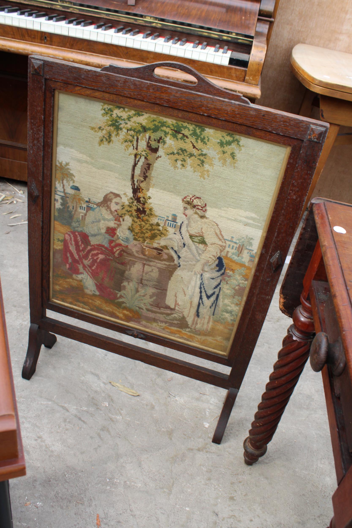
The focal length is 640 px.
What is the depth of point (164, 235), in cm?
91.1
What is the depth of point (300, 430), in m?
1.10
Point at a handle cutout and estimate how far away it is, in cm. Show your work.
Position in the image: (175, 75)
Endpoints: (154, 70), (197, 82)
Span in the image = √((197 − 154)² + (82 − 70)²) = 45 px
Physical span ≈ 8.8 cm
Depth = focal length × physical span ÷ span in the image = 640 × 8.8 ÷ 45 = 125.2 cm
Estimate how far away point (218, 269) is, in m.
0.91
